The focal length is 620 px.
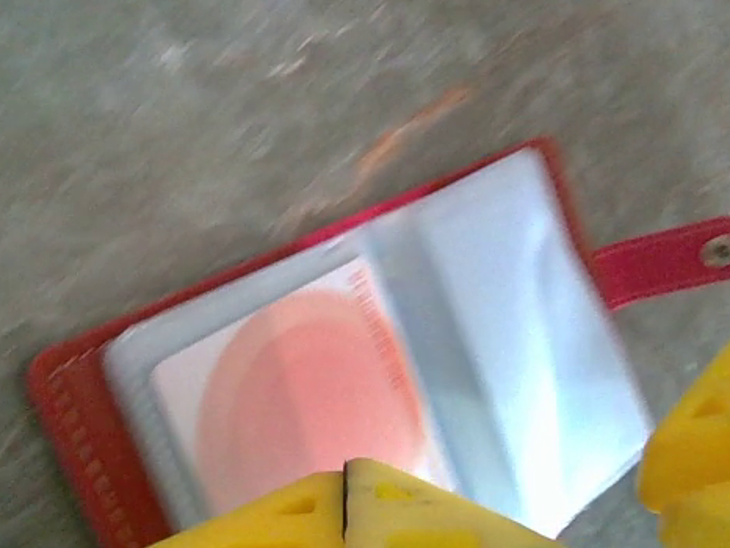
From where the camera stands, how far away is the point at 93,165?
109mm

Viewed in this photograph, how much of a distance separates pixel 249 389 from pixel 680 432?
0.08 meters

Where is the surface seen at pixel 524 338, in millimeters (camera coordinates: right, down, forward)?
(43, 18, 168)

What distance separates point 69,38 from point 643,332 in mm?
205

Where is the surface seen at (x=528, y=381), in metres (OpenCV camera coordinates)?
(0.044, 0.029, 0.166)

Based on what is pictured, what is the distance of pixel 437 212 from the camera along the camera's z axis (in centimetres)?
15.3

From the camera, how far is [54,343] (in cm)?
10.1

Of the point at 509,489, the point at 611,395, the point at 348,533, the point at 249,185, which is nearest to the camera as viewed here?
the point at 348,533

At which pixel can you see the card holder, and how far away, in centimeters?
[519, 306], 16.9 centimeters

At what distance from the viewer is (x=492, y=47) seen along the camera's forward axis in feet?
0.63

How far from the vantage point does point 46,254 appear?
0.10 m

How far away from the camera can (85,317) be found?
0.10 meters

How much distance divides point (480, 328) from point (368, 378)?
1.65 inches

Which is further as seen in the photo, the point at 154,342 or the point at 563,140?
the point at 563,140

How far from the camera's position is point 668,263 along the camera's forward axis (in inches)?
7.97

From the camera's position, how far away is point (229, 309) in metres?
0.11

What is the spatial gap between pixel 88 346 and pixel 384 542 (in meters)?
0.06
